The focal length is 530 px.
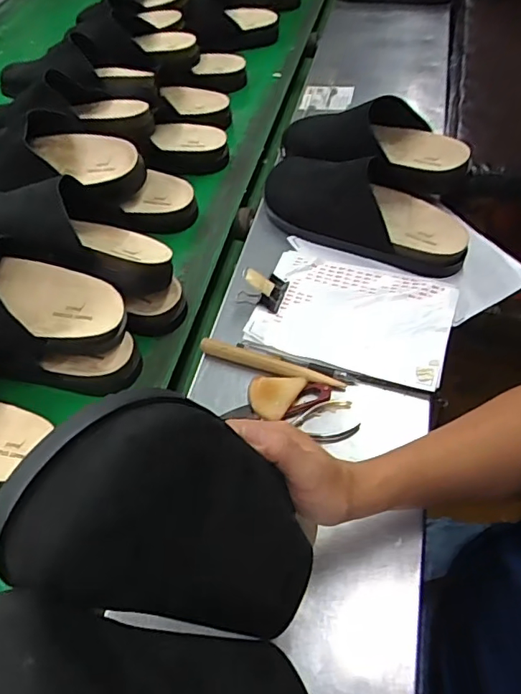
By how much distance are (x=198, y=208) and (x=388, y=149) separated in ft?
0.914

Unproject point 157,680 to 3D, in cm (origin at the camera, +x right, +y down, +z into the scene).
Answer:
(-4.4, 14.1, 22.3)

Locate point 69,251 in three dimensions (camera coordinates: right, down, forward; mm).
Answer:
(-203, -102, 560)

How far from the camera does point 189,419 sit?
26.7 cm

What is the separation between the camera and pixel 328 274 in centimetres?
63.3

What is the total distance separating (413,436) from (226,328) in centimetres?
25.2

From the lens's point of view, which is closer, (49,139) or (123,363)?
(123,363)

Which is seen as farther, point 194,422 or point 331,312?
point 331,312

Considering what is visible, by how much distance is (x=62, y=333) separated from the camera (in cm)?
53.3

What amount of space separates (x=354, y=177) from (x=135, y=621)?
0.560 metres

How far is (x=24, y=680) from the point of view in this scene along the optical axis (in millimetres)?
174

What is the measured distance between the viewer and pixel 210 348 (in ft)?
1.887

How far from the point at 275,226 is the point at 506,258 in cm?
29.0

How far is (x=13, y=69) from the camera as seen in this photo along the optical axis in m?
0.884

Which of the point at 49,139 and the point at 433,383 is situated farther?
the point at 49,139

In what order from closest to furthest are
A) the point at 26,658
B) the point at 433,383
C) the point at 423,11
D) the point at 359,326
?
the point at 26,658
the point at 433,383
the point at 359,326
the point at 423,11

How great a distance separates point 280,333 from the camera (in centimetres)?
58.1

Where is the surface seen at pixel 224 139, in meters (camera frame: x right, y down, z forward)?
(-0.055, -0.316, 0.799)

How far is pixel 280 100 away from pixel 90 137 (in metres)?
0.432

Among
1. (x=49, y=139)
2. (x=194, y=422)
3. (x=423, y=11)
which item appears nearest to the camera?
(x=194, y=422)

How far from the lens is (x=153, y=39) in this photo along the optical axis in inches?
35.82

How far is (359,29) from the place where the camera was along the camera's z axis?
1040 mm

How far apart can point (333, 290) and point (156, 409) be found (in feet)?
1.318
